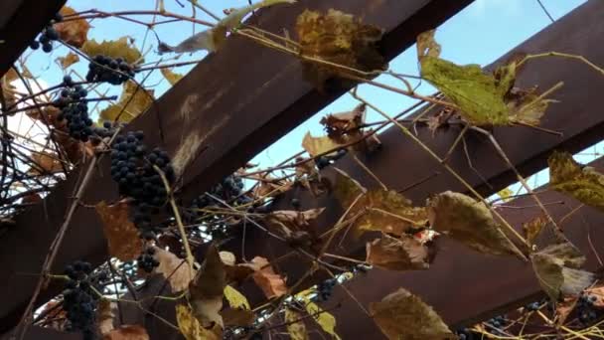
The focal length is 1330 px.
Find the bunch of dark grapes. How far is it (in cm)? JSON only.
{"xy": [141, 178], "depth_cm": 180.1}
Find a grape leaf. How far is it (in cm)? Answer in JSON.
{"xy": [469, 224], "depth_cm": 158.6}
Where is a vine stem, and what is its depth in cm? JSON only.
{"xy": [449, 169], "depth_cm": 170.6}
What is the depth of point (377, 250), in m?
1.75
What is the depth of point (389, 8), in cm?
155.8
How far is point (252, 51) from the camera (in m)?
1.76
